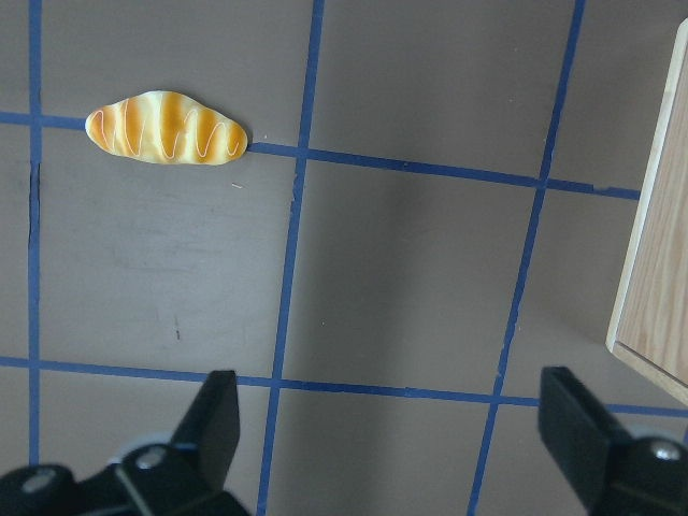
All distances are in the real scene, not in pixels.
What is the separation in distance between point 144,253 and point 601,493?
1.483 feet

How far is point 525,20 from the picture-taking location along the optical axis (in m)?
0.448

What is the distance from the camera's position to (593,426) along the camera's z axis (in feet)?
0.365

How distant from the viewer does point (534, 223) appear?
0.491 metres

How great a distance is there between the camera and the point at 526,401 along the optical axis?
536 millimetres

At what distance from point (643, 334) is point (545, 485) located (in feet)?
0.707

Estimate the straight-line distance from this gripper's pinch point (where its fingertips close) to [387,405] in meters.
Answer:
0.386

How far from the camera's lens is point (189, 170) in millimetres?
455

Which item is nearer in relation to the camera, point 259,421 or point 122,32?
point 122,32

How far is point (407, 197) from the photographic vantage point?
47.6 centimetres

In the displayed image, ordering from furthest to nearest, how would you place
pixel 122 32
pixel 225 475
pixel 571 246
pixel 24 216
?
1. pixel 571 246
2. pixel 24 216
3. pixel 122 32
4. pixel 225 475

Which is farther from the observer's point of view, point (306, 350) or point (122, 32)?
point (306, 350)

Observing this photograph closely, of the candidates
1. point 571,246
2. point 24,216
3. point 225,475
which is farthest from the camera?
point 571,246

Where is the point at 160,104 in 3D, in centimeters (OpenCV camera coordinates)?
(-15.8, -12.5, 41.3)

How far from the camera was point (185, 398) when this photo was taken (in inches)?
19.97

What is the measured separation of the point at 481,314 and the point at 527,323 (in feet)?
0.164

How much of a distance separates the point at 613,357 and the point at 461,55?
0.346m

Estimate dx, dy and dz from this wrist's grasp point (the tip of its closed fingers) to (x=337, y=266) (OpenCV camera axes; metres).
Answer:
(-0.027, -0.029, 0.328)

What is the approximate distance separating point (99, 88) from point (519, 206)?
15.60 inches

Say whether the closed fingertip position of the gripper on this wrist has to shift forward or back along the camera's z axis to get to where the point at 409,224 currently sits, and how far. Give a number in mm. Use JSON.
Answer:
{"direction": "forward", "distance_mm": 323}

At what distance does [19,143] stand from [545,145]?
18.72 inches

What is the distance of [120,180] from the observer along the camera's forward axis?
45.3 cm

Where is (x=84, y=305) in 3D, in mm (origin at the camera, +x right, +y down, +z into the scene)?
(-255, 47, 478)

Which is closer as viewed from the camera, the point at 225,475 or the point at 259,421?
the point at 225,475

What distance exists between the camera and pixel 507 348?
521 millimetres

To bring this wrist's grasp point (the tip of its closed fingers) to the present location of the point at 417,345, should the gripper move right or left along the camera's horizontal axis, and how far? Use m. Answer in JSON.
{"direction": "right", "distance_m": 0.054}

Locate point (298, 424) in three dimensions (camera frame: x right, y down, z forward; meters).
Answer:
(-0.057, 0.174, 0.523)
